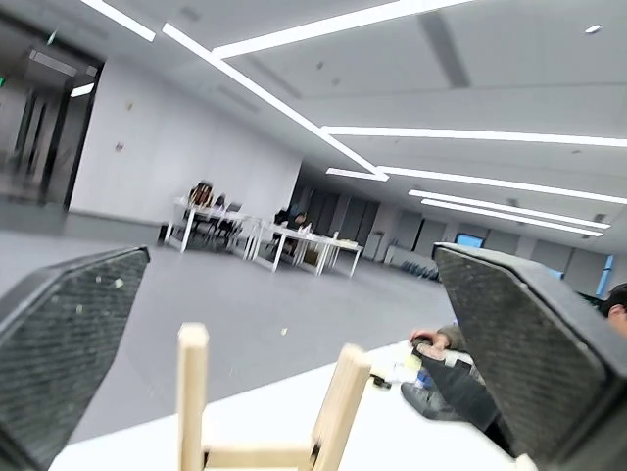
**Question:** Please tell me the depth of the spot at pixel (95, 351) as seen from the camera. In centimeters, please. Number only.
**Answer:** 7.9

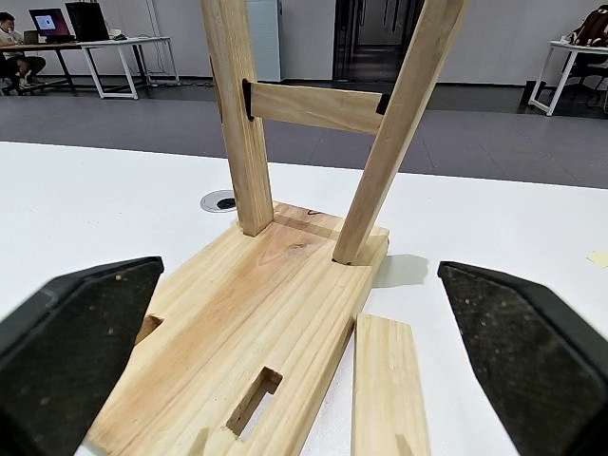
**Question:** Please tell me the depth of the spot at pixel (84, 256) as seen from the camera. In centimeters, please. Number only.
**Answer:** 27.8

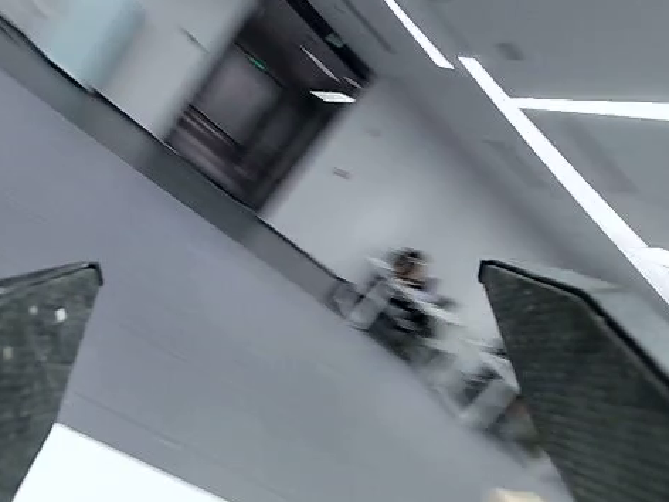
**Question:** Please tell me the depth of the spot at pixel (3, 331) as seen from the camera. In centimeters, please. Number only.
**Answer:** 7.6

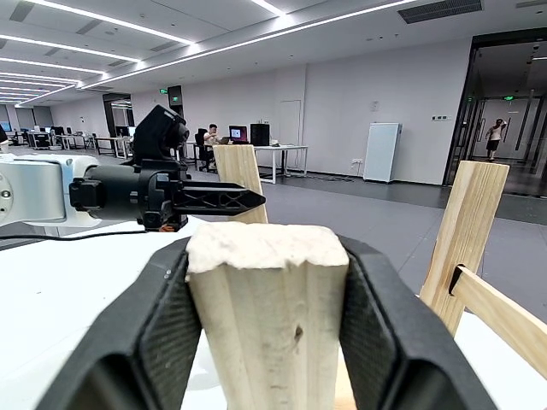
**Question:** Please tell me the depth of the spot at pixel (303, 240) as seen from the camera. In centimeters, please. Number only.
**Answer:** 7.9

